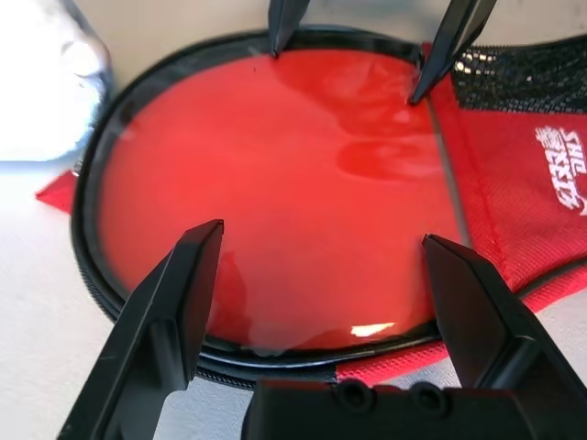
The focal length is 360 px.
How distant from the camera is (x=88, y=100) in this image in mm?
177

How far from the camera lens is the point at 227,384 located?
123 mm

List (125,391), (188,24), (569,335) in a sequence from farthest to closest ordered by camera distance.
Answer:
1. (188,24)
2. (569,335)
3. (125,391)

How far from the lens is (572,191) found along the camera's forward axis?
5.86 inches

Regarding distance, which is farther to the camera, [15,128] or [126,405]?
[15,128]

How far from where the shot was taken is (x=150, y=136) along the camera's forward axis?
17.2 cm

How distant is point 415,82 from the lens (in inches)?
7.50

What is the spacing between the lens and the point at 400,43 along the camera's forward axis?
201 millimetres

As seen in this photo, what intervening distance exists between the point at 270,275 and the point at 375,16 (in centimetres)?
18.1

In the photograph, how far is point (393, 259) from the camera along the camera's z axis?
0.472ft

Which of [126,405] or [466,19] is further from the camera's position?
[466,19]

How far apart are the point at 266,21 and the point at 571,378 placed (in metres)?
0.227

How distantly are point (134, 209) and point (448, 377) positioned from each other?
0.465 ft

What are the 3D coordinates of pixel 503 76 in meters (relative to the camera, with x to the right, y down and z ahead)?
(0.107, -0.074, 0.183)

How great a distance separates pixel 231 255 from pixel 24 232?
9.9 centimetres

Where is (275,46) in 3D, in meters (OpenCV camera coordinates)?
(-0.010, -0.097, 0.198)

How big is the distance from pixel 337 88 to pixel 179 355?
0.155 m

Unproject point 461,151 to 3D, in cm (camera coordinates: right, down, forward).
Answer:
(7.8, -3.3, 16.8)

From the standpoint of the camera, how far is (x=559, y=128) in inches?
6.42

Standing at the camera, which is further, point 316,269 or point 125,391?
point 316,269

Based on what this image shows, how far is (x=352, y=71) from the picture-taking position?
0.639ft

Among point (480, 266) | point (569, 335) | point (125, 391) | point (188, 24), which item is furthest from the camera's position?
point (188, 24)

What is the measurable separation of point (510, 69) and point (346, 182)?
0.353ft
